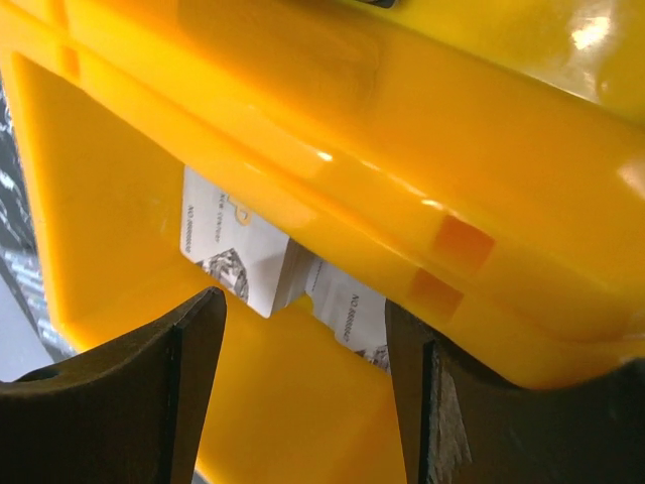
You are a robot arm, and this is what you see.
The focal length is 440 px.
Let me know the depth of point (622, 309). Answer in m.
0.062 m
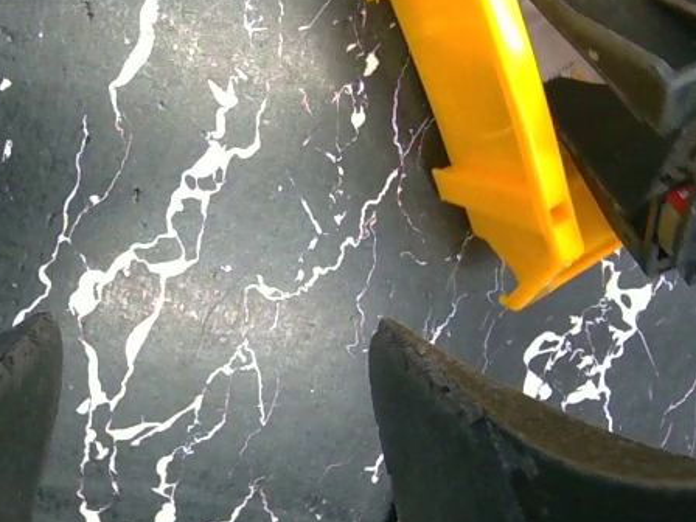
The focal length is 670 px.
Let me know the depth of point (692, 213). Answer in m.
0.213 m
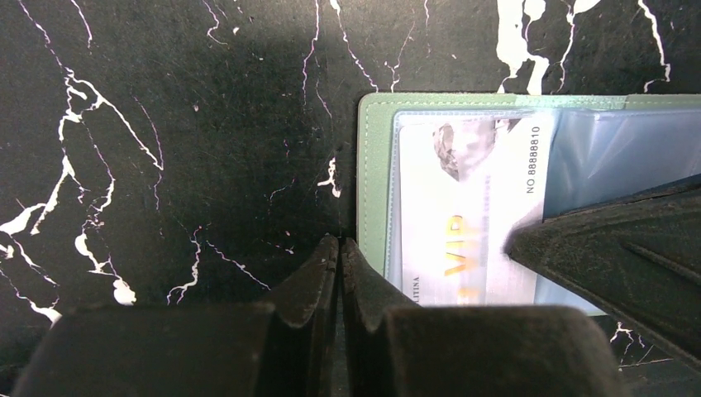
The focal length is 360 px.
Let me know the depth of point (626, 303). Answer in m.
0.116 m
